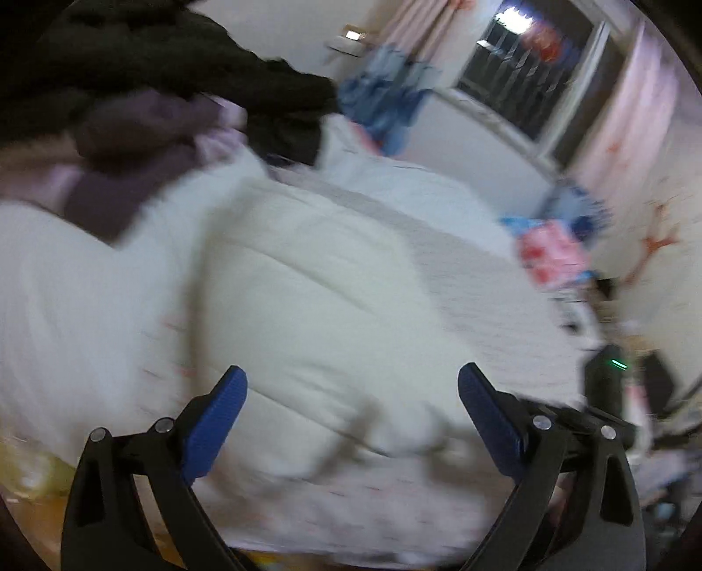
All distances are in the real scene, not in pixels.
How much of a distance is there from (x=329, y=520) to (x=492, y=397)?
188 millimetres

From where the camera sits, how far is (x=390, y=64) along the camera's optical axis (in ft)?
2.470

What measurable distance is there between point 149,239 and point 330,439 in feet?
0.748

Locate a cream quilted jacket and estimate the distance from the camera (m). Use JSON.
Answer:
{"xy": [315, 298], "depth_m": 0.174}

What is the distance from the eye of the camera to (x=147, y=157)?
16.7 cm

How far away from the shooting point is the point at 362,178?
762 millimetres

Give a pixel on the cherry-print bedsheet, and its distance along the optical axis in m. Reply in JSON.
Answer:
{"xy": [482, 290], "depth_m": 0.594}

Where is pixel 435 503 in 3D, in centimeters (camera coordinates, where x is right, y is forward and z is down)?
(8.2, 19.7, 20.4)

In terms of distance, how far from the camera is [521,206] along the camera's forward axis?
115.2 centimetres

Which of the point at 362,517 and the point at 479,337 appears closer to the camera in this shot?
the point at 362,517

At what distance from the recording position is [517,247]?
0.913 m

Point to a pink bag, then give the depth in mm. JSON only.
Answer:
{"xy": [552, 254], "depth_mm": 867}

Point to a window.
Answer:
(527, 66)

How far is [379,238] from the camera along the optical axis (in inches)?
10.54

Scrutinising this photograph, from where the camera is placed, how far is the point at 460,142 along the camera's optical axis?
0.997m

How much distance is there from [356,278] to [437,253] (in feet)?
1.607

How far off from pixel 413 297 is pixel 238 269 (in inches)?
5.88

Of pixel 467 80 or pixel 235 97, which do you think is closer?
pixel 235 97

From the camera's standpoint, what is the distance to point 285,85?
0.472 m

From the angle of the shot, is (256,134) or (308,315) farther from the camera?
(256,134)

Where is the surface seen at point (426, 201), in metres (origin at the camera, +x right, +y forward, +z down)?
(0.247, 0.830, -0.302)
